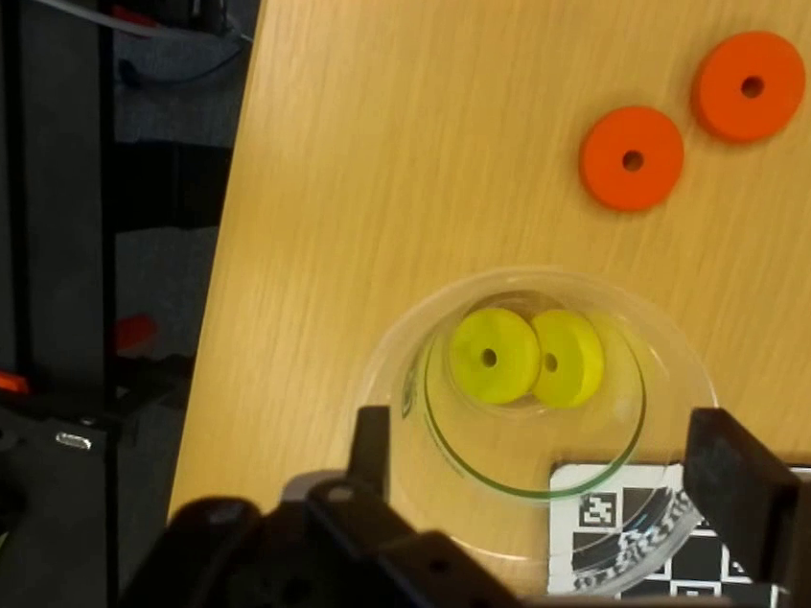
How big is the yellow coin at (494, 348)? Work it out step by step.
True size ~ 3.8 cm
Edge pixels: (494, 308), (494, 404)
Size in the image = 404 - 308 = 96 px
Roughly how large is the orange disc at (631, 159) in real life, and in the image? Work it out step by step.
True size ~ 3.7 cm
Edge pixels: (631, 106), (631, 210)
Size in the image = 210 - 106 = 104 px
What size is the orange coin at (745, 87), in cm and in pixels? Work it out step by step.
True size ~ 3.7 cm
Edge pixels: (693, 87), (804, 87)
Size in the image = 804 - 693 = 111 px
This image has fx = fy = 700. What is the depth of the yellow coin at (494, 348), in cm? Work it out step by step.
Distance from the camera = focal length * true size / size in the image = 700 * 3.8 / 96 = 27.7 cm
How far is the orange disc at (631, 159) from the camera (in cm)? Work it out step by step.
Distance from the camera = focal length * true size / size in the image = 700 * 3.7 / 104 = 24.9 cm
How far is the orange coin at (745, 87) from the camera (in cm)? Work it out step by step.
Distance from the camera = focal length * true size / size in the image = 700 * 3.7 / 111 = 23.3 cm
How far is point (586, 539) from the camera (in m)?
0.29
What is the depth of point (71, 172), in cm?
37.6
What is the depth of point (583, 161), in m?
0.26
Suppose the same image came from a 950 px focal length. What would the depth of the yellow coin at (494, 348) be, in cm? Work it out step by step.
Distance from the camera = focal length * true size / size in the image = 950 * 3.8 / 96 = 37.6 cm
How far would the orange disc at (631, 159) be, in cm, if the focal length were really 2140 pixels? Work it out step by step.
Distance from the camera = focal length * true size / size in the image = 2140 * 3.7 / 104 = 76.1 cm
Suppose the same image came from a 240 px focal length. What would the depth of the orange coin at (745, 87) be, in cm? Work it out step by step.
Distance from the camera = focal length * true size / size in the image = 240 * 3.7 / 111 = 8.0 cm
